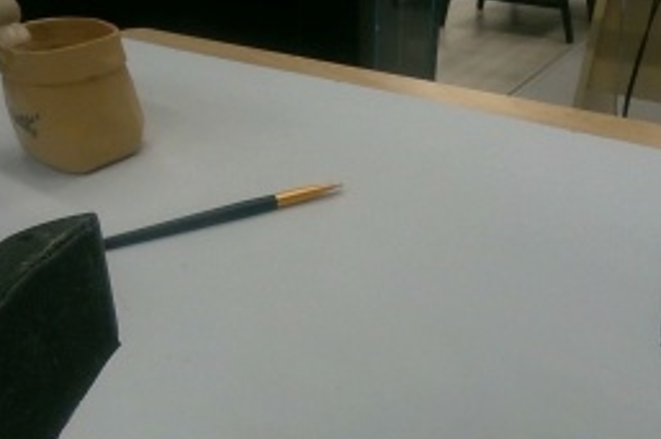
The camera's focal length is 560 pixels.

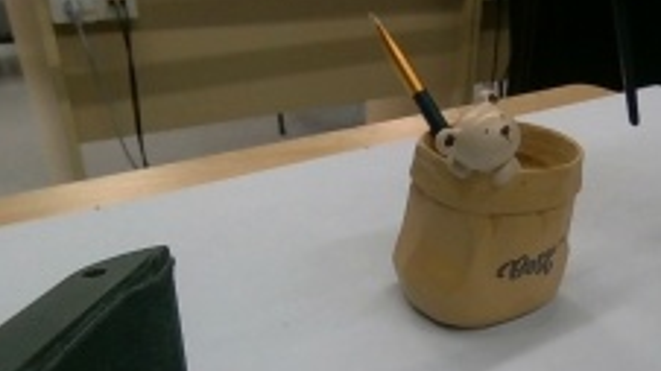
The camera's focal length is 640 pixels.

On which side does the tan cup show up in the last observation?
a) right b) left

a

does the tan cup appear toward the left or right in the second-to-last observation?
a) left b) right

a

